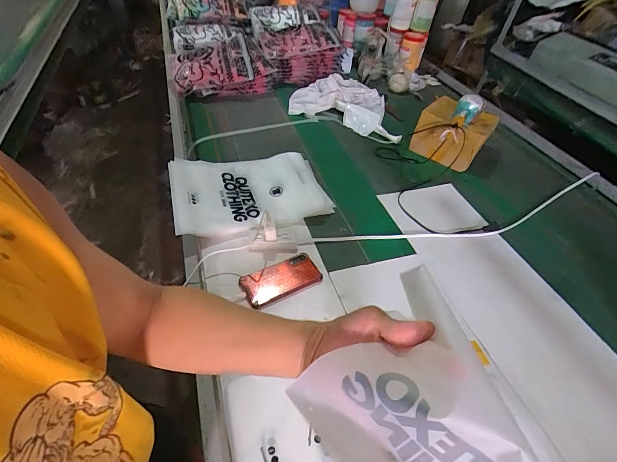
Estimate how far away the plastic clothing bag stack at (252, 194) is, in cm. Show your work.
Edges: (172, 213), (334, 204)
True size parallel to the image plane ≈ 43.3 cm
Apparent size = √((334 - 172)² + (213 - 204)²) = 162 px
Focal length ≈ 330 px
Depth = focal length · true size / apparent size = 330 · 43.3 / 162 = 88.2 cm
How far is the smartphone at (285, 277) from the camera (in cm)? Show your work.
Edges: (245, 296), (315, 265)
True size parallel to the image plane ≈ 16.4 cm
Apparent size = √((315 - 245)² + (296 - 265)²) = 77 px
Depth = focal length · true size / apparent size = 330 · 16.4 / 77 = 70.3 cm
